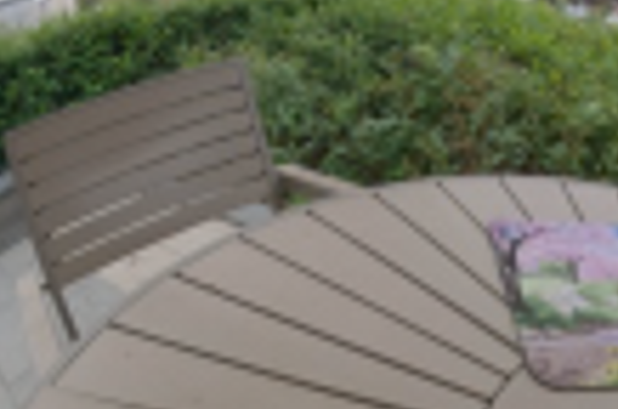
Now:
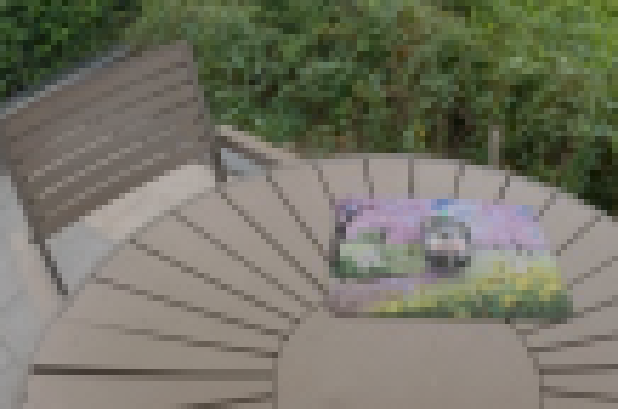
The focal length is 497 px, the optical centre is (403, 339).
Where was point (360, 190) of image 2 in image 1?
[511, 213]
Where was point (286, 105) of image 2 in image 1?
[338, 167]
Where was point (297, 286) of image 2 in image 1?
[471, 343]
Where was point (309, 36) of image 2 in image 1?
[360, 93]
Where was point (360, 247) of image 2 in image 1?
[547, 282]
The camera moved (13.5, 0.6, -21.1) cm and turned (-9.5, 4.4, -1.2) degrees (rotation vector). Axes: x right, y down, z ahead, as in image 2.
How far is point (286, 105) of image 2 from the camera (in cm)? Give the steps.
Same point in image 1: (338, 167)
Lens distortion: too large to triangulate
Depth by eye ~ 222.2 cm
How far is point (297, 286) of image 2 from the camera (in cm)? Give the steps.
Same point in image 1: (471, 343)
Lens distortion: small
Without the rotation = (471, 343) rotated by (9.5, -4.4, 1.2) degrees = (434, 261)
Disparity in x = 434 - 297 = 137 px
Pixels from centre = 434 - 403 = 31 px
Depth = (focal length * move right - pixels from centre * move ahead) / disparity = (497 * 13.5 - 31 * (-21.1)) / 137 = (6709.5 - (-654.1)) / 137 = 7363.6 / 137 = 53.7 cm
